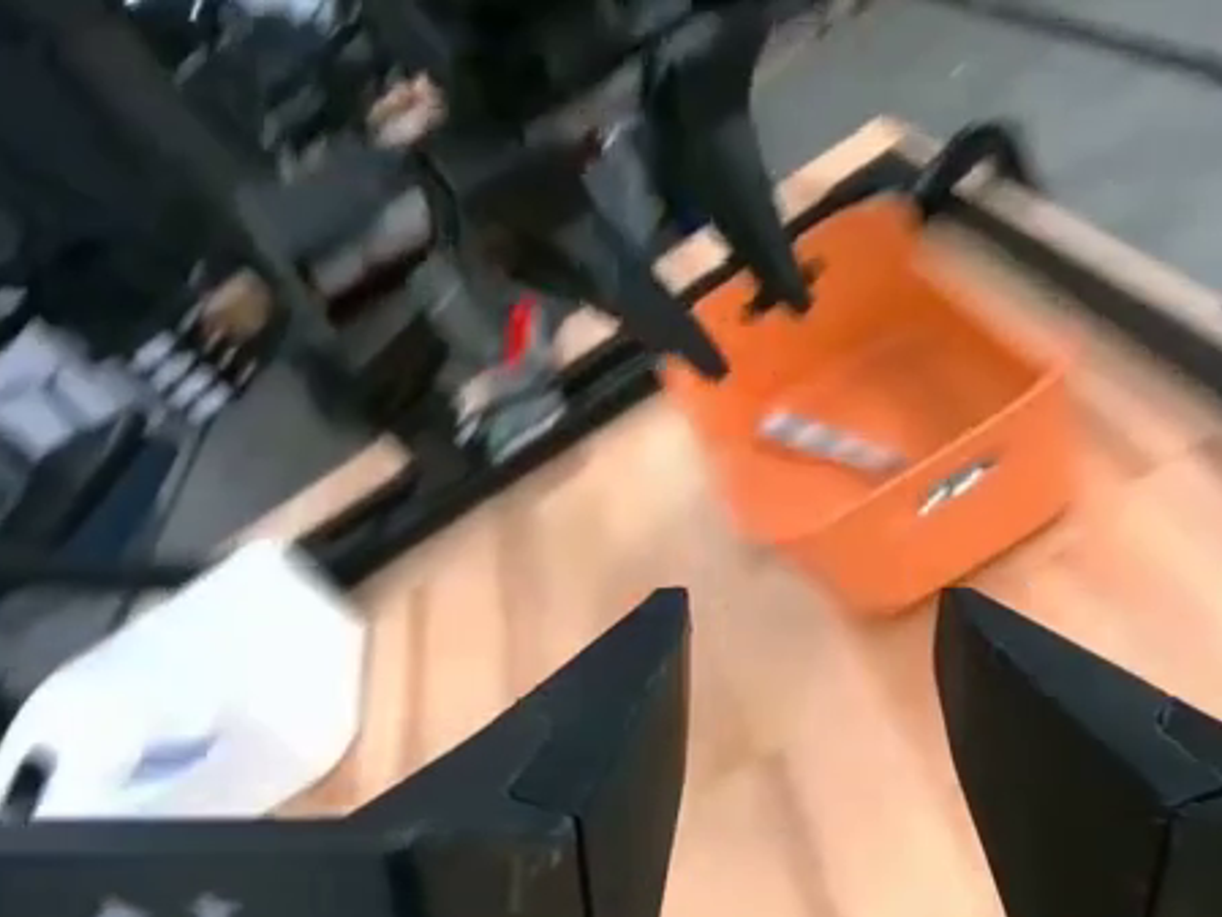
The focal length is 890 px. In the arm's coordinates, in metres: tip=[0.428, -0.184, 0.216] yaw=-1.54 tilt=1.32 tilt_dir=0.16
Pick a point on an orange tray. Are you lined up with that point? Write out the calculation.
Orange tray: at (891, 365)
Where the gripper would land if it went straight down: below the image
Gap right in the image ≈ -0.010 m
Gap up in the image ≈ 0.352 m
Image right, in the arm's axes = (cos(yaw), sin(yaw)) = (cos(-1.54), sin(-1.54)) = (0.031, -1.000)
Image up, in the arm's axes = (-sin(yaw), cos(yaw)) = (1.000, 0.031)
Move = gap right × image right + gap up × image up = -0.010 × (0.031, -1.000) + 0.352 × (1.000, 0.031) = (0.352, 0.021) m
Target = tip + move = (0.428, -0.184) + (0.352, 0.021) = (0.780, -0.163) m
Length of the move = √(0.352² + 0.021²) = 0.353 m
Lined up (within 0.02 m)? 0.353 ≥ 0.02, so no
